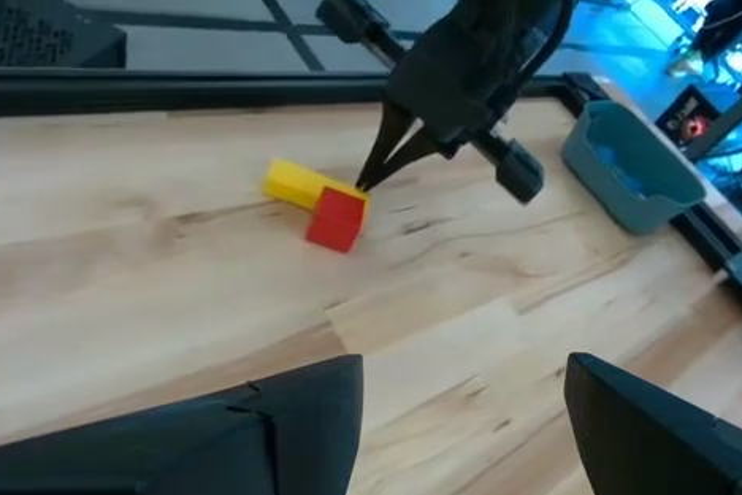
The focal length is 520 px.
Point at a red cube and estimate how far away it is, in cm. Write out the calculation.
Position in the image: (338, 214)
Edges: (328, 246), (345, 193)
Size in the image = √((345 - 328)² + (246 - 193)²) = 56 px
True size ≈ 3.8 cm
Distance from the camera = focal length · true size / size in the image = 520 · 3.8 / 56 = 35.3 cm
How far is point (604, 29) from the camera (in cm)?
372.4
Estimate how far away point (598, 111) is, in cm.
58.6
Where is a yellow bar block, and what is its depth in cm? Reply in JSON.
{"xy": [295, 186], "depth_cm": 36.1}
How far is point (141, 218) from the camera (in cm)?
30.9
